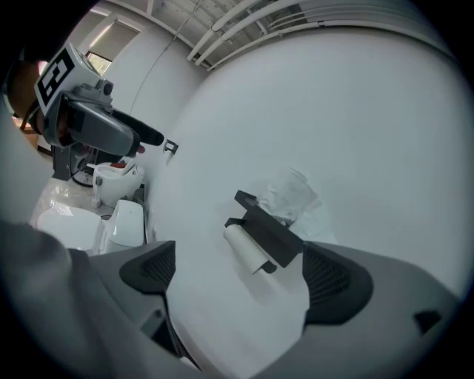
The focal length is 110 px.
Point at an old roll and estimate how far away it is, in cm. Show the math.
Position in the image: (244, 248)
Endpoints: (236, 254), (253, 239)
Apparent size = sqrt((253 - 236)^2 + (254 - 239)^2) = 23 px
True size: about 4.3 cm
Distance from the camera = focal length * true size / apparent size = 110 * 4.3 / 23 = 20.6 cm
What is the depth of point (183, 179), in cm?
63.7
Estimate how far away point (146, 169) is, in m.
1.595
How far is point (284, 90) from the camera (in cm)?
34.3
